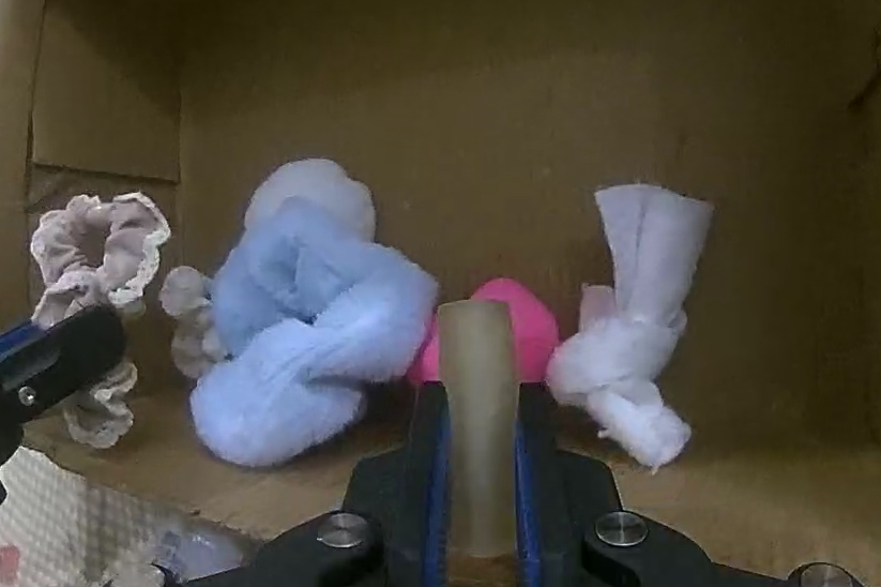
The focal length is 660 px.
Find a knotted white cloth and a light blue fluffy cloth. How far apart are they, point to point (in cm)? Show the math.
Knotted white cloth: at (634, 342), depth ≈ 17.2 cm
Light blue fluffy cloth: at (304, 342), depth ≈ 16.8 cm
Difference across the image ≈ 8.7 cm
Depth difference = 17.2 − 16.8 = 0.4 cm
Distance = √(difference across the image² + depth difference²) = √(8.7² + 0.4²) = 8.7 cm
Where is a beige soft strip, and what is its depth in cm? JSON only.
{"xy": [476, 393], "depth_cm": 11.7}
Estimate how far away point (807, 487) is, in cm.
12.8
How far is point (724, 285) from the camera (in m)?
0.181
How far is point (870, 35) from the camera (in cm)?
13.6
